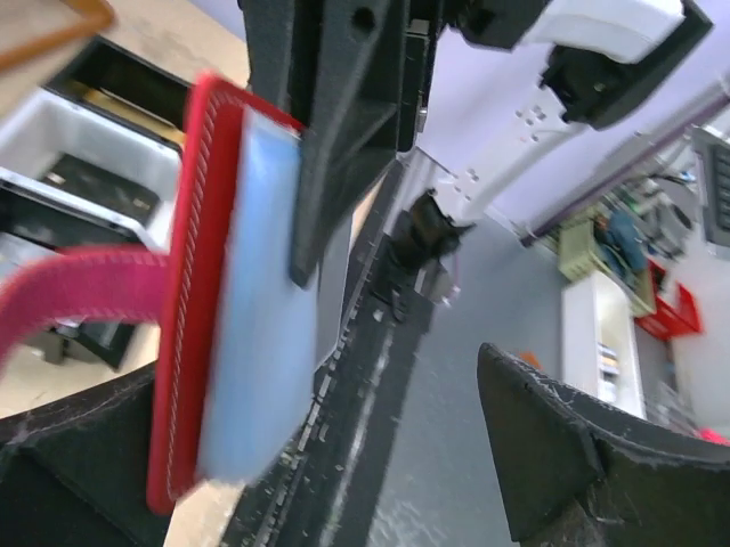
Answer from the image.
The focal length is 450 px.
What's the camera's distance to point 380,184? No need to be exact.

80 cm

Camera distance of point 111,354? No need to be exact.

40 cm

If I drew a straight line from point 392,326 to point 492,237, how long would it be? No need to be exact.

36 cm

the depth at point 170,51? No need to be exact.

68 cm

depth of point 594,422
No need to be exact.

8 cm

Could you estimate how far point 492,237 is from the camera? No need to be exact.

89 cm

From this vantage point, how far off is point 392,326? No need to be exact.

64 cm

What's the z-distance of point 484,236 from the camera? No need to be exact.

88 cm

